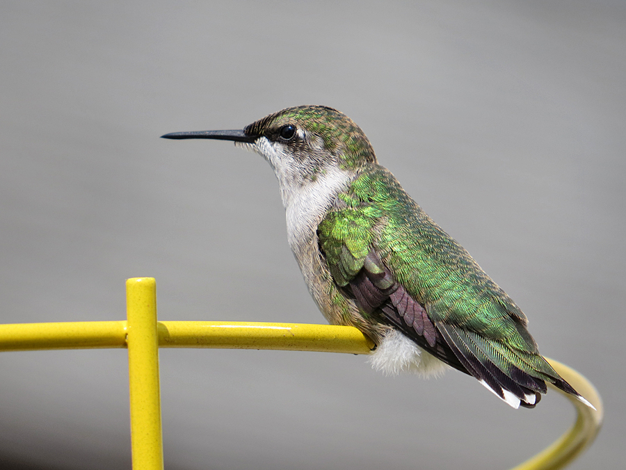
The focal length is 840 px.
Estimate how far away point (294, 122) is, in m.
0.150
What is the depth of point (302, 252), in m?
0.147
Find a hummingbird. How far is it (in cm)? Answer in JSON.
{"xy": [388, 258], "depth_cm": 13.8}
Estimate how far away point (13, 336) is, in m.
0.092
